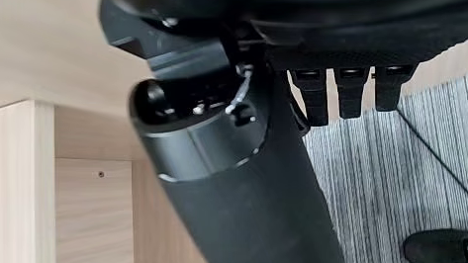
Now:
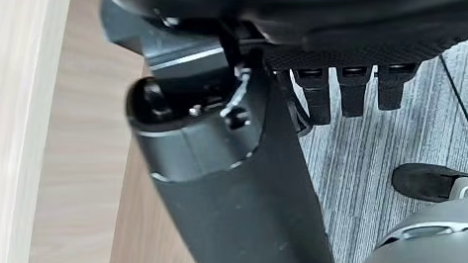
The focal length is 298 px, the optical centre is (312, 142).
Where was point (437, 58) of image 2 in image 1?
[409, 127]
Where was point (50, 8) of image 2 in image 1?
[41, 254]
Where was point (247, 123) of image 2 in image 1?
moved
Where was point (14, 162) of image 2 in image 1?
out of view
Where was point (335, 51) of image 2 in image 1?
on the gripper
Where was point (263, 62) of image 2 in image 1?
on the gripper
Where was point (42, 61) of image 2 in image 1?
out of view
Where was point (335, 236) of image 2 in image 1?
out of view
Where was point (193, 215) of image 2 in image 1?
on the gripper
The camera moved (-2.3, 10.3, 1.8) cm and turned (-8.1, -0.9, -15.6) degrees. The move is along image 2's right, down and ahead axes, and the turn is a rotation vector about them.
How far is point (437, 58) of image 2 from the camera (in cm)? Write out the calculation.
In image 1: (409, 127)
Lens distortion: small
With the camera's turn undone = (409, 127) rotated by (8.1, 0.9, 15.6) degrees = (421, 112)
Parallax in y = 112 − 58 = 54 px
Pixels from centre = 112 − 142 = -30 px
Depth = (focal length × move down − pixels from centre × move ahead) ÷ parallax = (298 × 10.3 − (-30) × 1.8) ÷ 54 = (3069.4 − (-54)) ÷ 54 = 3123.4 ÷ 54 = 57.8 cm
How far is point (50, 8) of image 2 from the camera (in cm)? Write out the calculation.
In image 1: (41, 254)
Lens distortion: small
With the camera's turn undone = (41, 254) rotated by (8.1, 0.9, 15.6) degrees = (42, 135)
Parallax in y = 135 − 8 = 127 px
Pixels from centre = 135 − 142 = -7 px
Depth = (focal length × move down − pixels from centre × move ahead) ÷ parallax = (298 × 10.3 − (-7) × 1.8) ÷ 127 = (3069.4 − (-12.6)) ÷ 127 = 3082 ÷ 127 = 24.3 cm
